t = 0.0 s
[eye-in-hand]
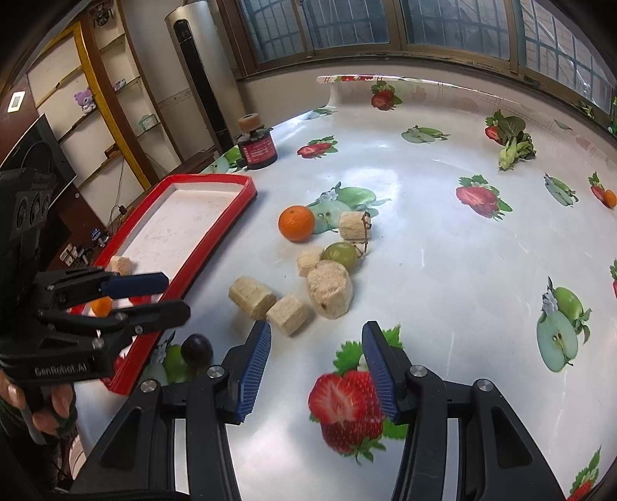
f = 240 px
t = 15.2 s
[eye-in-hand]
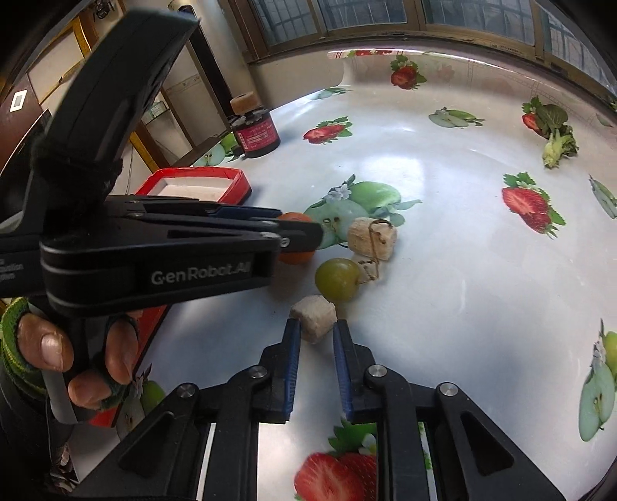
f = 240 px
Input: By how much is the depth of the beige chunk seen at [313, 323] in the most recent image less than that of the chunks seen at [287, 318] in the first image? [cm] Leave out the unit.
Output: 4.5
